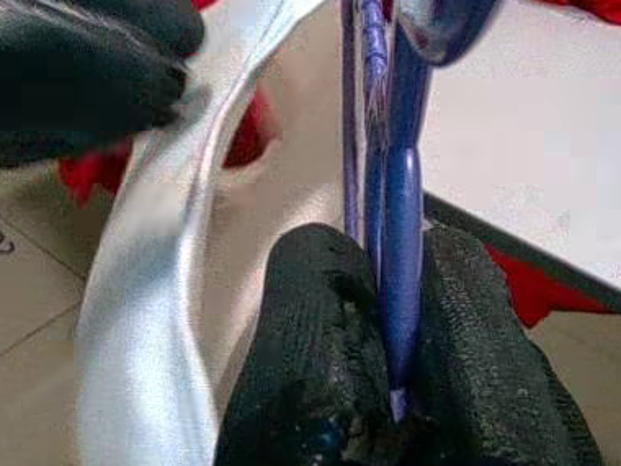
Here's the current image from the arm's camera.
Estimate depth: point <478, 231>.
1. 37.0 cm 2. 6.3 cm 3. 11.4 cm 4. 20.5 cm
1.
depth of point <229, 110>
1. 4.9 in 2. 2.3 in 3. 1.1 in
1.
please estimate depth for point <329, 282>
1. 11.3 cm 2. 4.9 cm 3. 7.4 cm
3.
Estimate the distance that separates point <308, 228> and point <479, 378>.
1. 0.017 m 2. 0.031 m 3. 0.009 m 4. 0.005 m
2.
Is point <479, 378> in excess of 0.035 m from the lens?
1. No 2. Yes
2.
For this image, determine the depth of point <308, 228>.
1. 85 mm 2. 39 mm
1.
